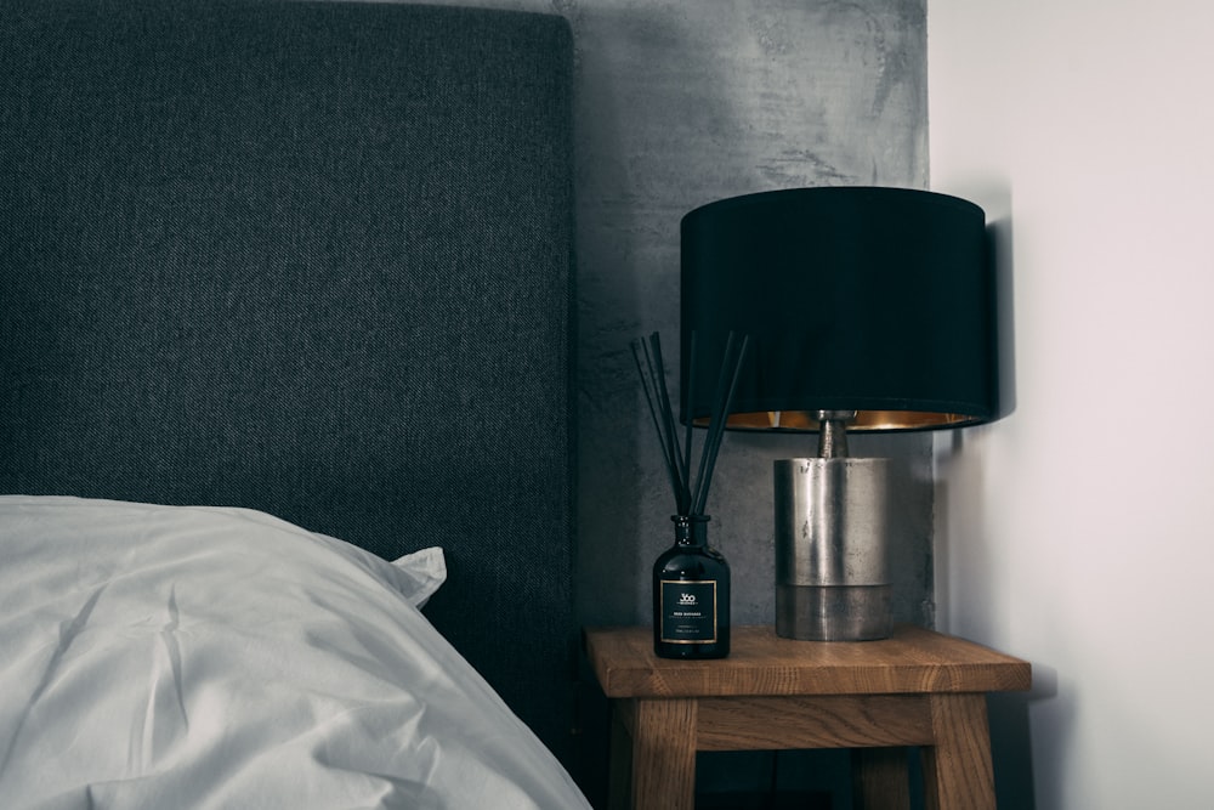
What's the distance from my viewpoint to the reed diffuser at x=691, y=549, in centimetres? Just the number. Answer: 136.9
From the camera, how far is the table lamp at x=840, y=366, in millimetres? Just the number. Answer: 1371
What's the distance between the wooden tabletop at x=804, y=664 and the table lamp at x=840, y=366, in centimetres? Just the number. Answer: 27.3
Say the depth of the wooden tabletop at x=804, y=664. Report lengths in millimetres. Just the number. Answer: 1284
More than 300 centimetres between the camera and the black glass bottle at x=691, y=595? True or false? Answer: false
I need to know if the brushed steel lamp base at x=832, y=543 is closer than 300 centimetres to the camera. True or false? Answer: true
